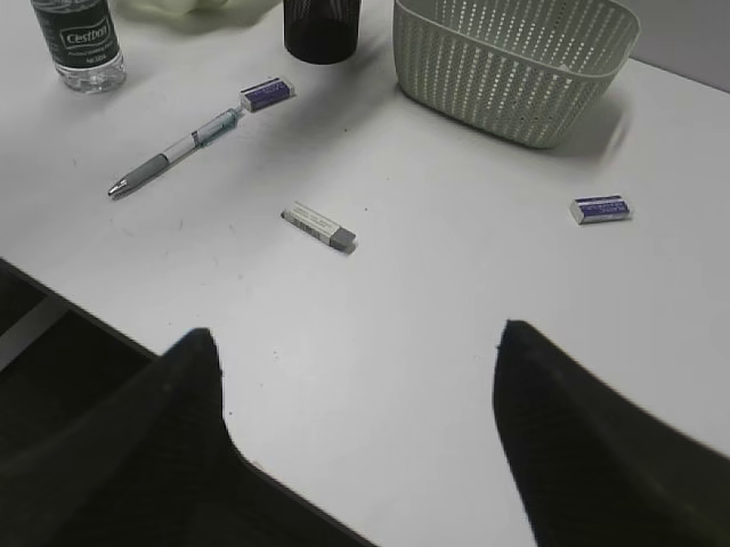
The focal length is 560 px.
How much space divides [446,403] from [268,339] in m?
0.124

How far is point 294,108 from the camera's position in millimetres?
526

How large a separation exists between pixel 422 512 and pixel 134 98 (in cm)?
42.6

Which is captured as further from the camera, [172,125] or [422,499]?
[172,125]

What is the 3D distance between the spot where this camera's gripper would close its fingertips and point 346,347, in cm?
25.9

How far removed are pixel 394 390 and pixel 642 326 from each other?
0.190m

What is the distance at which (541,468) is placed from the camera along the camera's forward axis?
0.322ft

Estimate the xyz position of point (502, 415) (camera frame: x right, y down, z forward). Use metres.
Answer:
(0.028, 0.034, 0.117)

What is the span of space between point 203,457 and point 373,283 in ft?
1.001

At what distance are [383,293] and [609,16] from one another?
34.6cm

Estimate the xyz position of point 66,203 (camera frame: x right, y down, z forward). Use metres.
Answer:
(-0.231, -0.038, 0.434)

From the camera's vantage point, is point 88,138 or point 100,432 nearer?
point 100,432

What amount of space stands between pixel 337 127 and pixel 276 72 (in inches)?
3.89

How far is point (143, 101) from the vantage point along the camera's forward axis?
51.4 centimetres

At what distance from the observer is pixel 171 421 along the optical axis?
3.61 inches

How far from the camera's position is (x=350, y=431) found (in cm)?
34.2

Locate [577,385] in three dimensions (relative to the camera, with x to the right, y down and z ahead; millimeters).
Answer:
(34, 22, 92)

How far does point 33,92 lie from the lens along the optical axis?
510 mm

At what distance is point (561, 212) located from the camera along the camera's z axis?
0.472 metres

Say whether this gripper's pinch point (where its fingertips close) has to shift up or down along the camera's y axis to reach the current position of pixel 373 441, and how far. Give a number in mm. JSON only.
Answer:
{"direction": "down", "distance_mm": 89}

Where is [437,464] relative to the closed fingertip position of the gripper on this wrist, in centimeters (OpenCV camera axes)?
(4.3, 10.0, 21.2)

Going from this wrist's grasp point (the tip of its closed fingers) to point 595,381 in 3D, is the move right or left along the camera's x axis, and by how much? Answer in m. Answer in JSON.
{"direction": "right", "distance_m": 0.039}

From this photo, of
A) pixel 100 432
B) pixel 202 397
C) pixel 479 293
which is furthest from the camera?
pixel 479 293

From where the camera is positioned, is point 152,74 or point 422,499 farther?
point 152,74

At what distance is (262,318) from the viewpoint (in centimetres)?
38.5

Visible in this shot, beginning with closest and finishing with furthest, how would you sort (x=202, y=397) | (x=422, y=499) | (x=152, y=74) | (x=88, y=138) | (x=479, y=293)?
(x=202, y=397) < (x=422, y=499) < (x=479, y=293) < (x=88, y=138) < (x=152, y=74)

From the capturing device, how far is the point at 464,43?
0.463m
